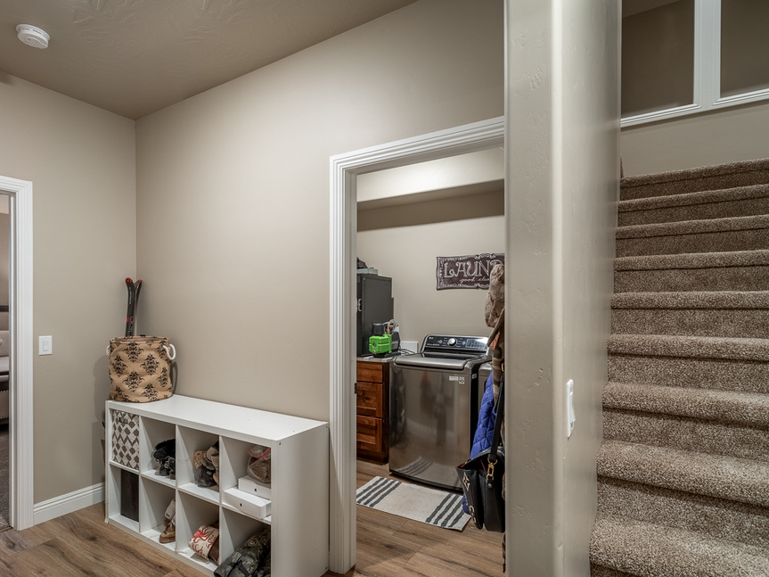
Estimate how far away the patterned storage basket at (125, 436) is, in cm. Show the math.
Endpoints: (125, 411), (124, 466)
Physical span ≈ 32.7 cm
Span in pixels = √((125 − 124)² + (466 − 411)²) = 55 px
Focal length ≈ 440 px
Distance from the camera = focal length × physical span / span in pixels = 440 × 32.7 / 55 = 261.6 cm
